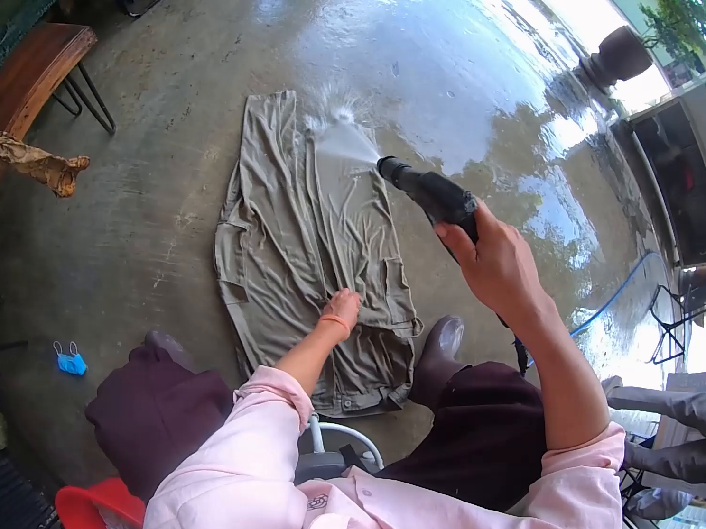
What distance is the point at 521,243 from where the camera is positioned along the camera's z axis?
0.782 ft

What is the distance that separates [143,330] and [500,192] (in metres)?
1.091

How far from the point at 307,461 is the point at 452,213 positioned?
49.2 centimetres

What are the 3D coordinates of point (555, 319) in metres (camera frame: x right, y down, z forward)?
(0.187, 0.053, 0.220)

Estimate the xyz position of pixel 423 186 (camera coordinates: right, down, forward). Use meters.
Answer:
(0.066, -0.073, 0.263)

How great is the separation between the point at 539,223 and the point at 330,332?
80.7cm

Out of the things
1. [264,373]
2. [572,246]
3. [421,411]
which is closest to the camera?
[264,373]

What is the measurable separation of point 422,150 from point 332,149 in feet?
0.853

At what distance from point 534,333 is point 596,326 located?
110.0 cm

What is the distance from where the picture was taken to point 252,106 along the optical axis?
0.683 meters

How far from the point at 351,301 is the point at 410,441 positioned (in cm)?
44.3

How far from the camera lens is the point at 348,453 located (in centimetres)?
46.3

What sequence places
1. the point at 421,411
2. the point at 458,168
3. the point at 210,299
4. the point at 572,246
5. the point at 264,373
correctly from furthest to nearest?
the point at 572,246
the point at 458,168
the point at 421,411
the point at 210,299
the point at 264,373

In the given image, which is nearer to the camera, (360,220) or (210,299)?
(210,299)

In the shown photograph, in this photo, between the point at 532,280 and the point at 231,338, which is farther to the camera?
the point at 231,338

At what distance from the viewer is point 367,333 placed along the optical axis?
2.225 ft

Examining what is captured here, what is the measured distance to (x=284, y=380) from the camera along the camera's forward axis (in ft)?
1.110

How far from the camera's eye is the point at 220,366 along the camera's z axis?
2.030ft

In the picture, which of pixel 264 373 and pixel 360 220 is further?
pixel 360 220

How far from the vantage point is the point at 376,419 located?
2.205ft

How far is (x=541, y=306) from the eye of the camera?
0.221 metres

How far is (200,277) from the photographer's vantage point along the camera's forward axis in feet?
2.005

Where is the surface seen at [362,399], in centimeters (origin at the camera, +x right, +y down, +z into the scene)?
(2.3, 32.5, 64.8)
